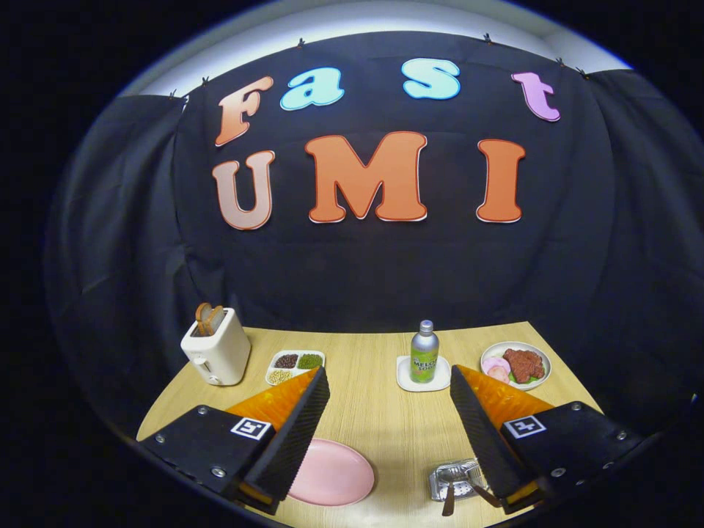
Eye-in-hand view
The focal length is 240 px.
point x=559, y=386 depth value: 335 millimetres
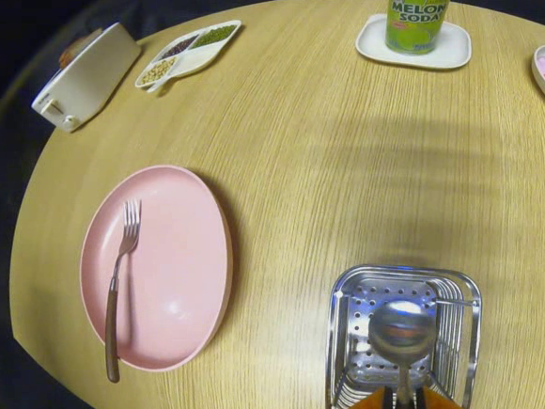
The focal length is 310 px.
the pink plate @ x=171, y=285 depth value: 274 millimetres
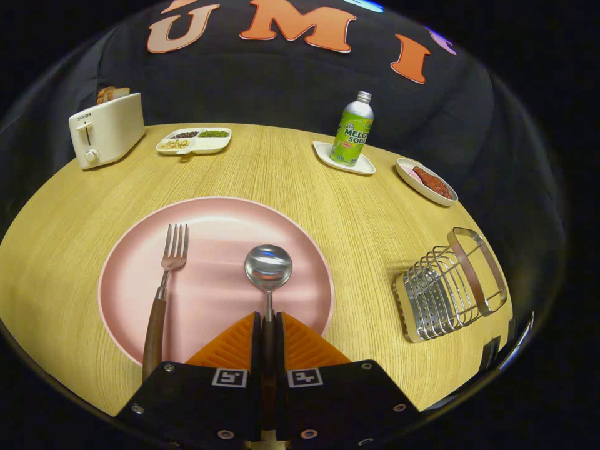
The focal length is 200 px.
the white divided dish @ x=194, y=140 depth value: 350 millimetres
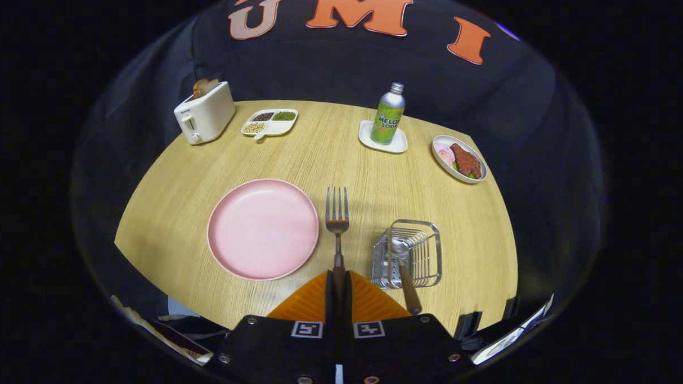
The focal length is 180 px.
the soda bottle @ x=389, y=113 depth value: 379 millimetres
